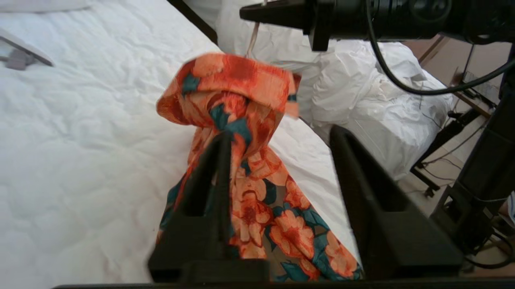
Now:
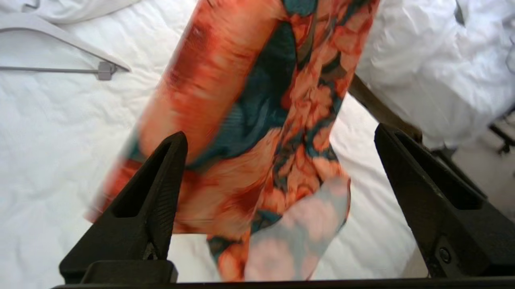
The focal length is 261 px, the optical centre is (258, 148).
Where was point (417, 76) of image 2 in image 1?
[353, 114]
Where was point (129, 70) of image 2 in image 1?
[52, 65]
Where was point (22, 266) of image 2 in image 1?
out of view
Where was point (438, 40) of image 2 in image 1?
[367, 83]
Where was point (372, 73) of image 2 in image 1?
[314, 113]
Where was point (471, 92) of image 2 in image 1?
[399, 128]
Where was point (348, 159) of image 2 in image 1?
[300, 170]
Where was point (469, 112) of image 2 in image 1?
[400, 146]
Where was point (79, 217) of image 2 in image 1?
out of view
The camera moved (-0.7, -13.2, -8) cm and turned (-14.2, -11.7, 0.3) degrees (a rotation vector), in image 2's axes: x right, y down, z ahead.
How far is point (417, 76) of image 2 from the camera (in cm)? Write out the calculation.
Same point in image 1: (353, 114)
Lens distortion: small
Without the rotation = (353, 114) rotated by (14.2, 11.7, -0.3) degrees = (429, 36)
Disparity in y = 36 − 76 = -40 px
Pixels from centre = 36 − 148 = -112 px
Depth = (focal length × move down − pixels from centre × move ahead) / disparity = (261 × (-13.2) − (-112) × (-8)) / (-40) = (-3445.2 − 896) / (-40) = -4341.2 / (-40) = 108.5 cm
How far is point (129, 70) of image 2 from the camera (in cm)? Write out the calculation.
Same point in image 1: (52, 65)
Lens distortion: small
Without the rotation = (52, 65) rotated by (14.2, 11.7, -0.3) degrees = (110, 4)
Disparity in y = 4 − 70 = -66 px
Pixels from centre = 4 − 148 = -144 px
Depth = (focal length × move down − pixels from centre × move ahead) / disparity = (261 × (-13.2) − (-144) × (-8)) / (-66) = (-3445.2 − 1152) / (-66) = -4597.2 / (-66) = 69.7 cm
